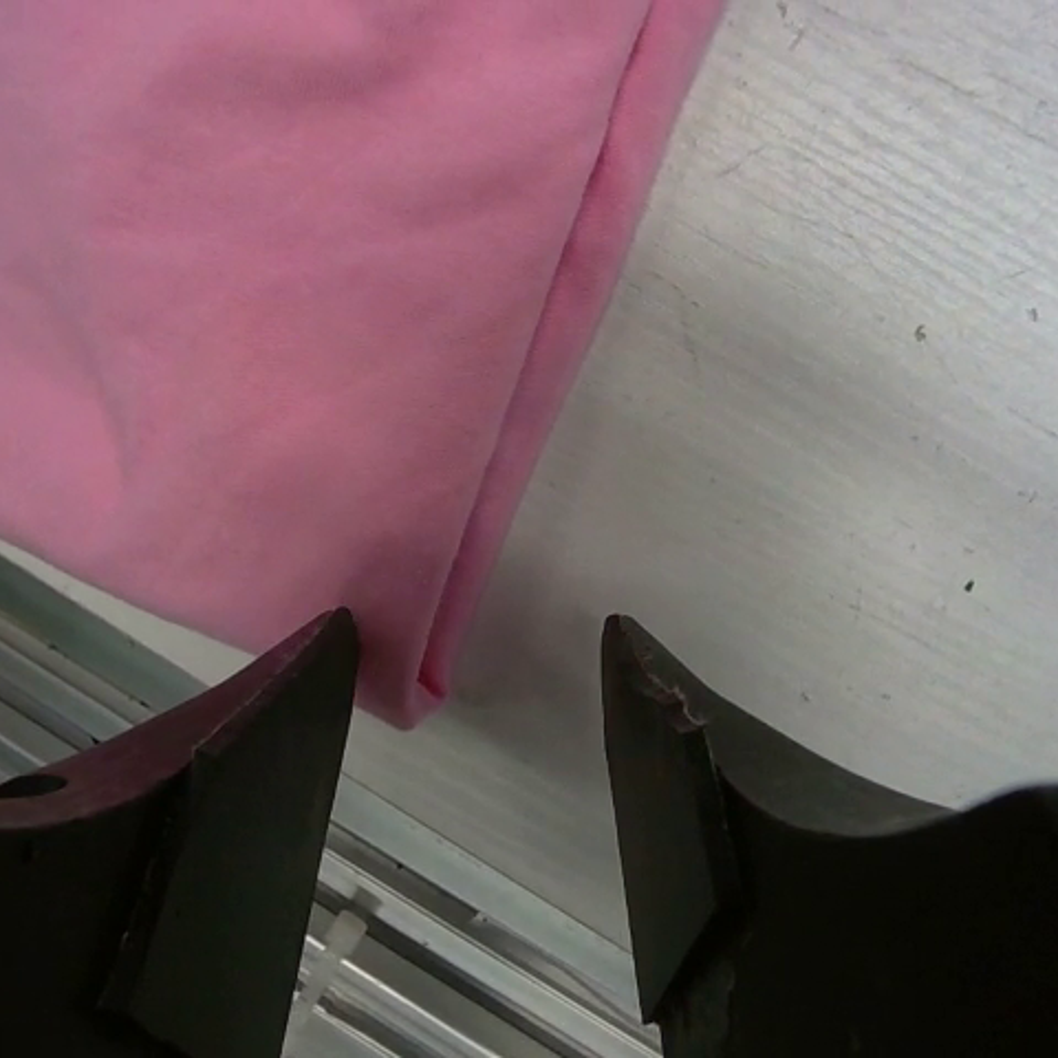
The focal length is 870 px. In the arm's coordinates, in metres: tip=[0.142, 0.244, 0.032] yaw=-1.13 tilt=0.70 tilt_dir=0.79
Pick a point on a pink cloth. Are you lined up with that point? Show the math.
Pink cloth: at (210, 296)
Where the gripper would land, going straight down: (510, 602)
Offset right in the image ≈ -0.047 m
Offset up in the image ≈ 0.058 m
Image right, in the arm's axes = (cos(yaw), sin(yaw)) = (cos(-1.13), sin(-1.13)) = (0.427, -0.904)
Image up, in the arm's axes = (-sin(yaw), cos(yaw)) = (0.904, 0.427)
Move = offset right * image right + offset up * image up = -0.047 * (0.427, -0.904) + 0.058 * (0.904, 0.427) = (0.032, 0.067) m
Target = tip + move = (0.142, 0.244) + (0.032, 0.067) = (0.174, 0.311) m
Length of the move = sqrt(0.032^2 + 0.067^2) = 0.074 m
Lined up (within 0.02 m)? 0.074 >= 0.02, so no
